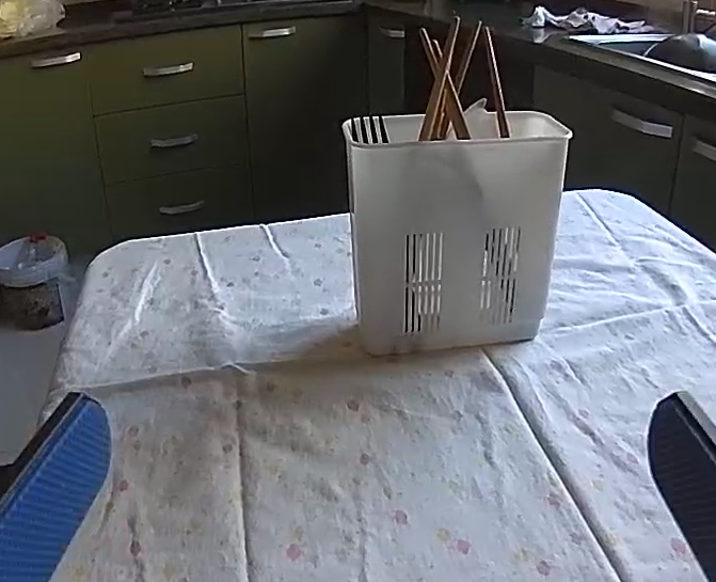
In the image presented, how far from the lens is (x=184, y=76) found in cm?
182.6

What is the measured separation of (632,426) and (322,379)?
0.684 ft

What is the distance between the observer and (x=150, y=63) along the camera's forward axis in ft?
5.81

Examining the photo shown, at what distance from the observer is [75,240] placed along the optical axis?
1955 millimetres

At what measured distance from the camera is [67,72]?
66.36 inches

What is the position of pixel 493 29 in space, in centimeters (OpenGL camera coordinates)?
(29.9, 57.2, -134.6)

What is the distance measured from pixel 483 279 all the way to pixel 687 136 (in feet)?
2.09

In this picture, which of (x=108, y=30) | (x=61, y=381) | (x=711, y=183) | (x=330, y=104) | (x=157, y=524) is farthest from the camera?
(x=330, y=104)

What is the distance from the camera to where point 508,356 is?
1.510 feet

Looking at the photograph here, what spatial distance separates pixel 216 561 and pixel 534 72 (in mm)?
1146

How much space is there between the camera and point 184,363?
467 millimetres

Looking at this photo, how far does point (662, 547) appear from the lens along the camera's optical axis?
0.31m

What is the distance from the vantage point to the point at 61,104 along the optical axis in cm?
172.5

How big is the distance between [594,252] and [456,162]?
26.1 cm

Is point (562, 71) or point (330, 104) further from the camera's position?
point (330, 104)

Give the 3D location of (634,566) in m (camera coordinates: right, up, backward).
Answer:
(0.140, -0.146, -0.297)

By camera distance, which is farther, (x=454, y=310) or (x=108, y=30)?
(x=108, y=30)

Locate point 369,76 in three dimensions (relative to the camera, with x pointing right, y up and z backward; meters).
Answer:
(0.036, 0.679, -2.012)

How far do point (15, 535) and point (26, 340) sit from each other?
1.89m

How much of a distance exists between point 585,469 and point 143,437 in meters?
0.27

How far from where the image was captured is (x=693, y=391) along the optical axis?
1.357 feet

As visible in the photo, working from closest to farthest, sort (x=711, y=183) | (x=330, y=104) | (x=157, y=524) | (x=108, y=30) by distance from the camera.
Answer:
(x=157, y=524) → (x=711, y=183) → (x=108, y=30) → (x=330, y=104)

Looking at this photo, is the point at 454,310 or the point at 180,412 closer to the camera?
the point at 180,412
